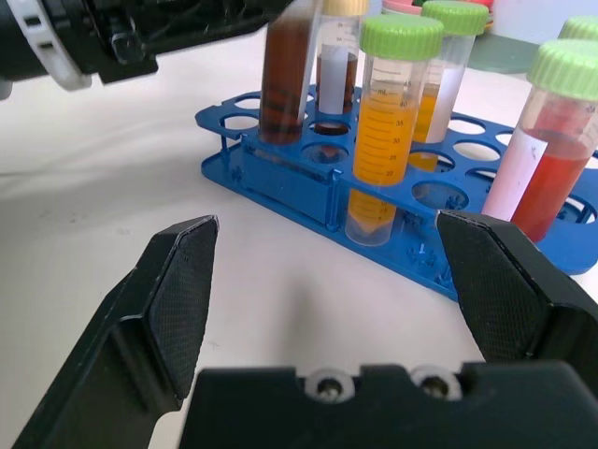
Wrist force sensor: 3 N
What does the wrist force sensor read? 3 N
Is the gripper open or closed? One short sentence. The gripper is open.
Which is at less depth: the orange-filled tube at (389, 130) or the red-filled tube at (547, 159)? The red-filled tube.
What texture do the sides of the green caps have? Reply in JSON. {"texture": "ridged"}
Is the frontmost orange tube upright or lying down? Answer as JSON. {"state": "upright"}
